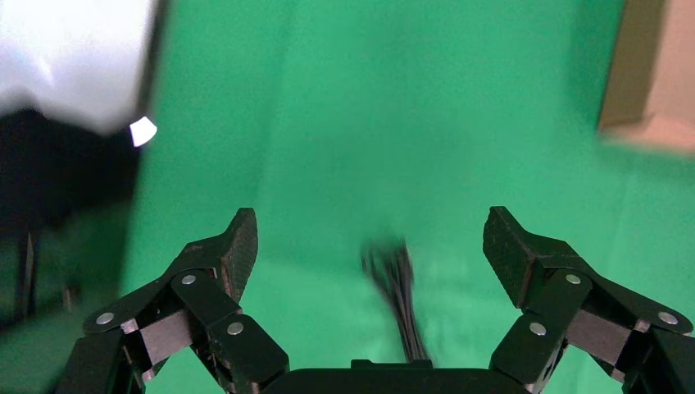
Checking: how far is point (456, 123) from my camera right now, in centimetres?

31.0 cm.

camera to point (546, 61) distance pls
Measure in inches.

12.4 in.

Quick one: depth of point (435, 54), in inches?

11.8 in.

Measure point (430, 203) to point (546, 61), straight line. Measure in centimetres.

16.4 cm.

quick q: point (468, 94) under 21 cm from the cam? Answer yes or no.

No.

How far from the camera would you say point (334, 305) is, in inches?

12.1 in.

